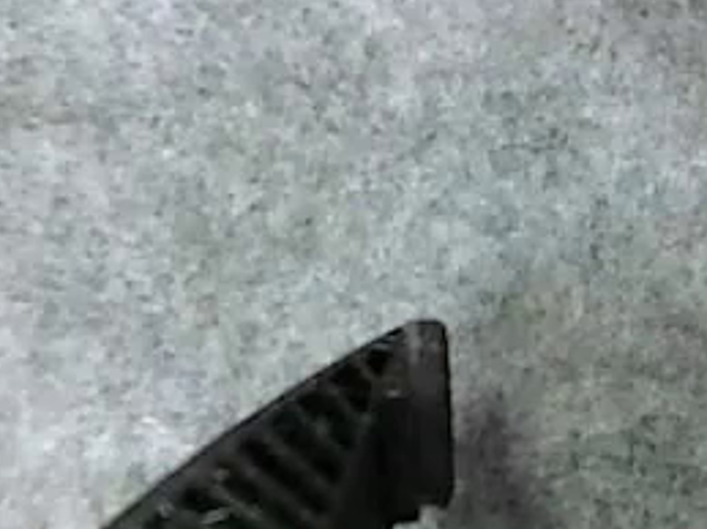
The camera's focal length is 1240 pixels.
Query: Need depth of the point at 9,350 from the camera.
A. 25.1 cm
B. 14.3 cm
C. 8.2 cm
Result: B
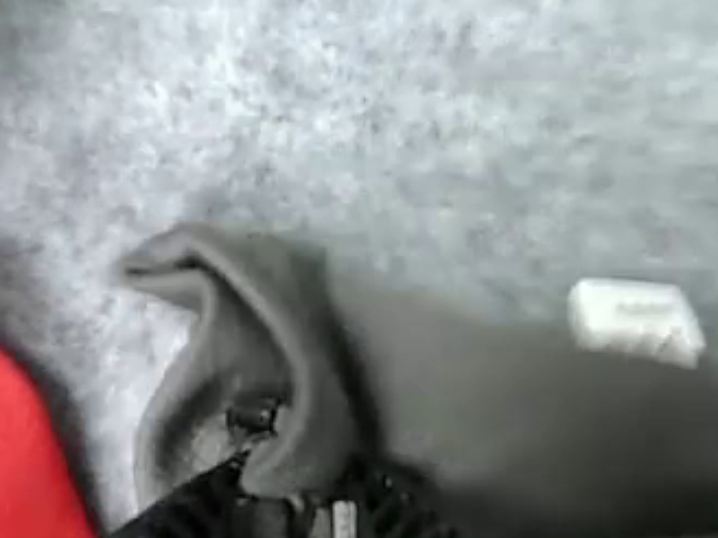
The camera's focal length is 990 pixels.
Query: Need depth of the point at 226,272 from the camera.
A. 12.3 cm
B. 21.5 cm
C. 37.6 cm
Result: A
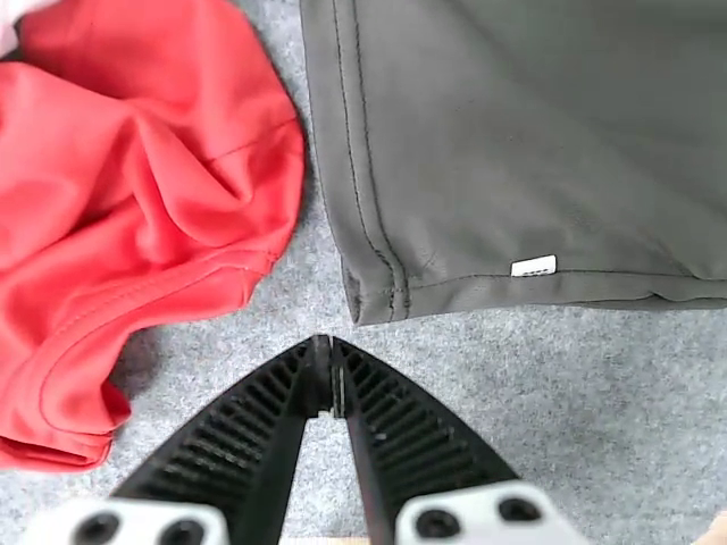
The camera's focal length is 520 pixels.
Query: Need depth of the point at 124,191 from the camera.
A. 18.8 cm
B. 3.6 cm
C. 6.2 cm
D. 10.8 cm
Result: A
